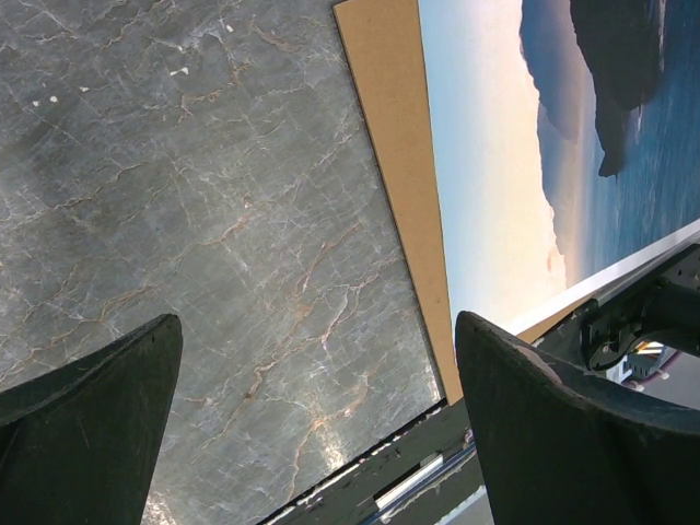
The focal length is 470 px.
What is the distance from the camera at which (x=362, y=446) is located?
1.168 ft

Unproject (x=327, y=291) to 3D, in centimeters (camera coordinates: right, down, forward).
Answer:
(-1.5, 1.9, 30.5)

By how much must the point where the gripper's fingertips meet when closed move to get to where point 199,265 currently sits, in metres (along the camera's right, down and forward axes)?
(-0.072, -0.018, 0.107)

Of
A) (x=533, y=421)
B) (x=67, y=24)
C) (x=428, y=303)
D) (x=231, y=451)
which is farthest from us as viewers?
(x=428, y=303)

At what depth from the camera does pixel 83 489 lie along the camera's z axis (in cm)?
8.4

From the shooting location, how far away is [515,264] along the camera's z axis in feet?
1.268

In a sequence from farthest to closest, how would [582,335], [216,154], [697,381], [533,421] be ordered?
1. [697,381]
2. [582,335]
3. [216,154]
4. [533,421]

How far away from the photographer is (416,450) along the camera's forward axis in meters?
0.389

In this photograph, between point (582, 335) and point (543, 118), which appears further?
point (582, 335)

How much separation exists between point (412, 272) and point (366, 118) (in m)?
0.112

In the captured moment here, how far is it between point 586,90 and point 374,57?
0.199 metres

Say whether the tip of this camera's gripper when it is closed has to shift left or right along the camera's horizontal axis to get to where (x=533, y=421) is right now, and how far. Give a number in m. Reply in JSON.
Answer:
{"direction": "right", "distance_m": 0.047}

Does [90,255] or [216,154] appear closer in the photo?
[90,255]

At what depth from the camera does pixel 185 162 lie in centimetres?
23.8

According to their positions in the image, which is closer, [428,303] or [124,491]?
[124,491]

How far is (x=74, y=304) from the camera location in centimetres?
22.7

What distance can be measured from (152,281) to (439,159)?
0.644 feet

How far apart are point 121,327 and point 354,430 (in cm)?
18.6

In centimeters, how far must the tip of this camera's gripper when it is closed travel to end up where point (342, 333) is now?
17.3

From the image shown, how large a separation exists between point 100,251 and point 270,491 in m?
0.202

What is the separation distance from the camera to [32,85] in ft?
0.644

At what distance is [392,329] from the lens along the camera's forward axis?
34.2cm

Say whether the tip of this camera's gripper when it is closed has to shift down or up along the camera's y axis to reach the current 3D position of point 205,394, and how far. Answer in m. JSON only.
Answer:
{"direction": "down", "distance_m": 0.060}

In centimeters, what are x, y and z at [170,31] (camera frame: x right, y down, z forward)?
(-8.6, -11.0, 21.9)

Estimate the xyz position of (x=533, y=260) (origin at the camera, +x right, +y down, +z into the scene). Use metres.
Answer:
(0.150, -0.001, 0.397)

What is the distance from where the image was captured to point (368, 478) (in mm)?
368

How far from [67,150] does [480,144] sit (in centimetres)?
25.5
